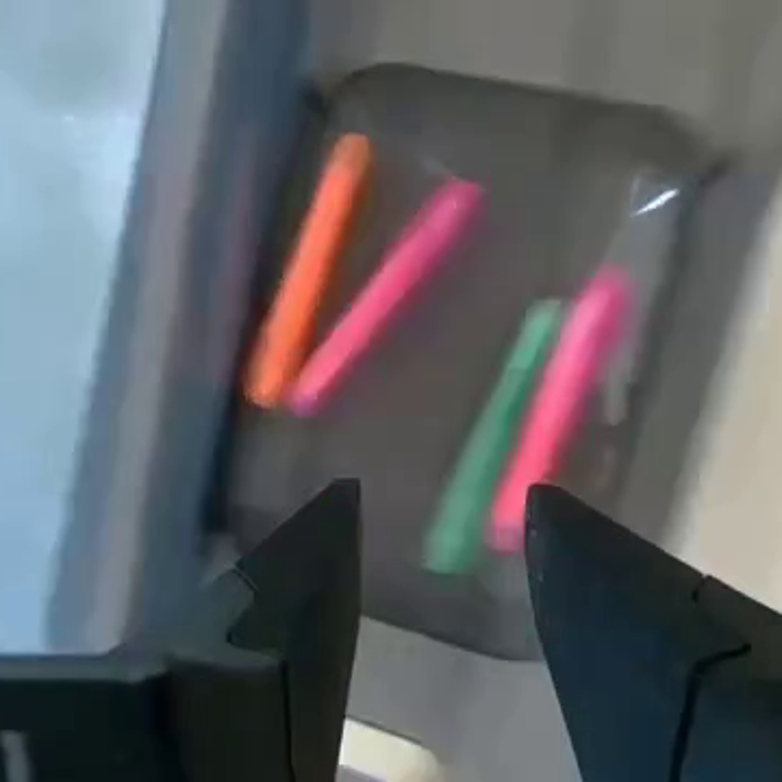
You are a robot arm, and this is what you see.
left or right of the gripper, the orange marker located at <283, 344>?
left
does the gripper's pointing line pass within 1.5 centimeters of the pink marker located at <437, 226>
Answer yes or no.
no
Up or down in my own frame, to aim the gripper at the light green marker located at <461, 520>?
down
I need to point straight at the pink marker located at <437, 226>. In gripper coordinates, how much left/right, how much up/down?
right by 0.3 centimeters and up by 3.1 centimeters
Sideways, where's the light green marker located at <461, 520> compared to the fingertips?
right by 1.1 centimeters
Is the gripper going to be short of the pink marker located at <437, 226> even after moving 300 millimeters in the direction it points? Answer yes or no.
no
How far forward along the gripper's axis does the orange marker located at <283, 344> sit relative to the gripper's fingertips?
around 11.1 centimeters
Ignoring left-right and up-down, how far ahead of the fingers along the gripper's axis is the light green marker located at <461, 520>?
around 9.3 centimeters
